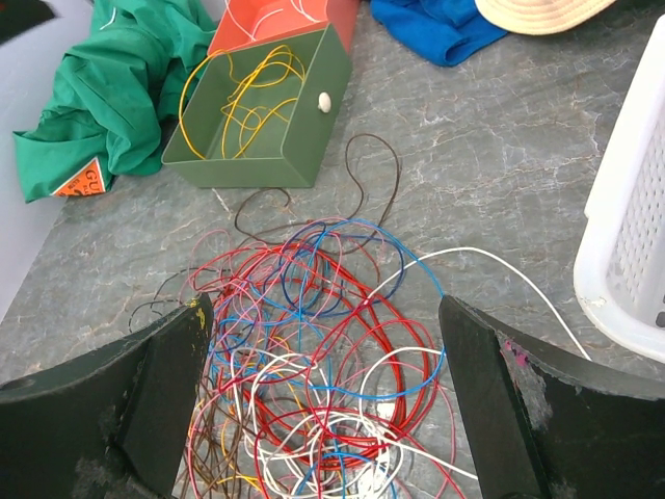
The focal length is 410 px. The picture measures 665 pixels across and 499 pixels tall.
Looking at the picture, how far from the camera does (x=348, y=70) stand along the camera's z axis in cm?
50.2

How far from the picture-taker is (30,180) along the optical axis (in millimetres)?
653

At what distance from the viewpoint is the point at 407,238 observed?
0.372m

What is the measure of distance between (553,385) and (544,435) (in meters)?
0.011

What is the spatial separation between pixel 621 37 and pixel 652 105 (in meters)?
0.203

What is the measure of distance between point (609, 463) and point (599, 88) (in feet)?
1.282

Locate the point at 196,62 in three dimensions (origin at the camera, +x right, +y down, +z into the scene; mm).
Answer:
(-201, -282, 606)

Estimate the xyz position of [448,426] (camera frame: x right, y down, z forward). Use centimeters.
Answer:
(8.5, 12.7, 29.1)

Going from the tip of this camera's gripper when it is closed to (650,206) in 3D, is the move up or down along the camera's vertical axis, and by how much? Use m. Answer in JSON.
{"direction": "up", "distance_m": 0.048}

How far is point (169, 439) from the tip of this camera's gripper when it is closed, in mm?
65

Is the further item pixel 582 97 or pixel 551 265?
pixel 582 97

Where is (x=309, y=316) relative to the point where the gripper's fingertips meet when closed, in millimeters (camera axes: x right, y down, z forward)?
(-18, 41, 232)

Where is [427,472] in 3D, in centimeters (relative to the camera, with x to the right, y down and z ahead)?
(6.9, 15.7, 28.4)

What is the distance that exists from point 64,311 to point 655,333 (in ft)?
2.107

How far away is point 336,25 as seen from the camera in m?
0.498

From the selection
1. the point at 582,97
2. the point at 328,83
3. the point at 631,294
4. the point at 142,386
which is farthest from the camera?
the point at 328,83

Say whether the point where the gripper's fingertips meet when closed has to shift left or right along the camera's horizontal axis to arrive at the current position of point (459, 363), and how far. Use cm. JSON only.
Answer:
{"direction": "right", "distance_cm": 4.3}

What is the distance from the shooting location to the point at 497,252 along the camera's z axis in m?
0.331

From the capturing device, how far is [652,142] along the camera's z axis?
22.1cm

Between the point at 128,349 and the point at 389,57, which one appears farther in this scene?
the point at 389,57

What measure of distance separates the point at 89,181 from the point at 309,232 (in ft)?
1.414

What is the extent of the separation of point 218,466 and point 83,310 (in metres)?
0.318

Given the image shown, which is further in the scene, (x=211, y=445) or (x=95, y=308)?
(x=95, y=308)

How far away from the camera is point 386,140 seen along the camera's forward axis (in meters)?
0.434

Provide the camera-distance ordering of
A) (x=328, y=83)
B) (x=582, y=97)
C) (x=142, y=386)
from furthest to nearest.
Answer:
(x=328, y=83) > (x=582, y=97) > (x=142, y=386)

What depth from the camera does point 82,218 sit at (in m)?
0.648

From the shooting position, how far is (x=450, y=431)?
0.289 meters
